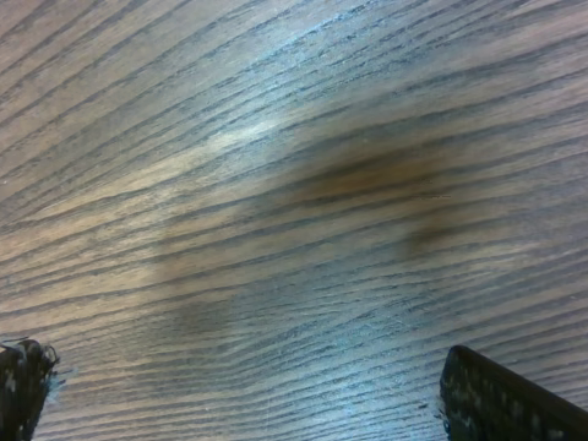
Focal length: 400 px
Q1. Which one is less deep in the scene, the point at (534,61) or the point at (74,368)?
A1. The point at (534,61) is closer to the camera.

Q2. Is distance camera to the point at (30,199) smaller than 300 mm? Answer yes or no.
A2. yes

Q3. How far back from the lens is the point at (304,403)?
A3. Roughly 152 mm from the viewpoint.

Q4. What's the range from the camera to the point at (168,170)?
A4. 137 mm, roughly.

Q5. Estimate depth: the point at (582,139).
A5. Maybe 122 mm.

